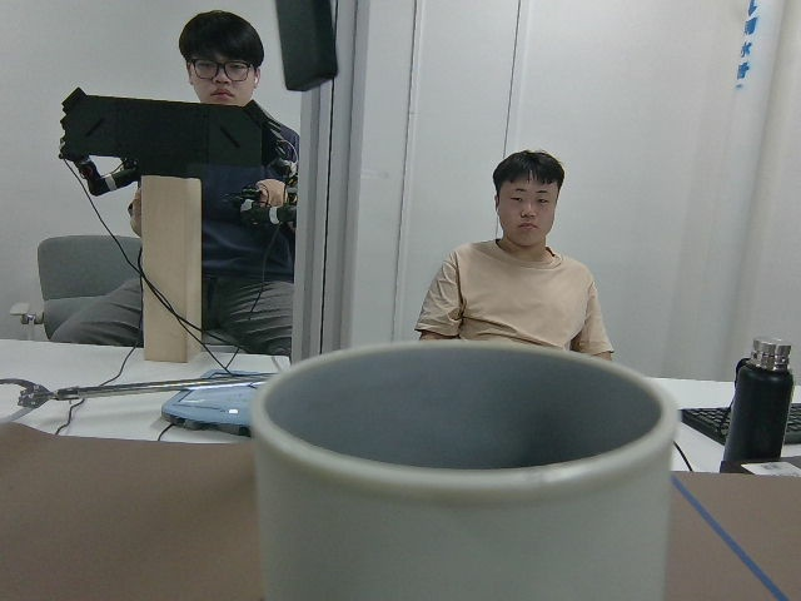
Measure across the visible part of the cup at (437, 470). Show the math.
True size ≈ 7.6 cm
Edge pixels: (257, 470), (668, 470)
Size in pixels = 668 − 257 = 411 px
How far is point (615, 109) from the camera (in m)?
2.475
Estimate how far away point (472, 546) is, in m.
0.085
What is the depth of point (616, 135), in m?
2.498
